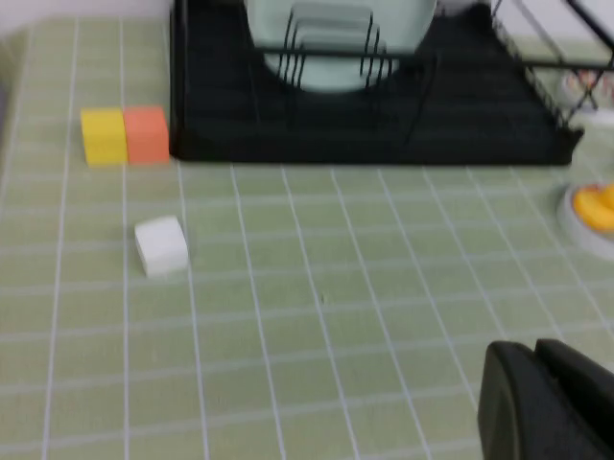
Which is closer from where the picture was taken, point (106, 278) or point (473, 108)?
point (106, 278)

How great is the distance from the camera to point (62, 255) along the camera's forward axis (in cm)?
47.0

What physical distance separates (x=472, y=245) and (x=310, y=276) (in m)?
0.17

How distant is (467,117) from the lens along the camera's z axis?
65.7cm

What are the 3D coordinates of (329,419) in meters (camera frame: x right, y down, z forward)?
(0.019, 0.130, 0.414)

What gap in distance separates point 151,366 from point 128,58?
15.43 inches

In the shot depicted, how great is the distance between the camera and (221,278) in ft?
1.57

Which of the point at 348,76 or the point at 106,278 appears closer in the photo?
the point at 106,278

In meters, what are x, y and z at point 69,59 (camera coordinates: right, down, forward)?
(-0.256, -0.196, 0.641)

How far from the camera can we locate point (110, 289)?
45.5 centimetres

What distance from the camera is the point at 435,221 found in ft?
1.87

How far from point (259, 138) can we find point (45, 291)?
9.39 inches

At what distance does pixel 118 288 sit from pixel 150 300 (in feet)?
0.09

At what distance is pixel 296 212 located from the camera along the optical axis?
54.6cm

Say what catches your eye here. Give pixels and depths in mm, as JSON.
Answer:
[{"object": "rack", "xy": [383, 135], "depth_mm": 604}]

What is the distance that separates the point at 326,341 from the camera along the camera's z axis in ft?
1.50

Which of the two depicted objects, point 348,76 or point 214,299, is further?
point 348,76

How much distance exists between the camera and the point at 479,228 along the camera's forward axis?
1.883 ft
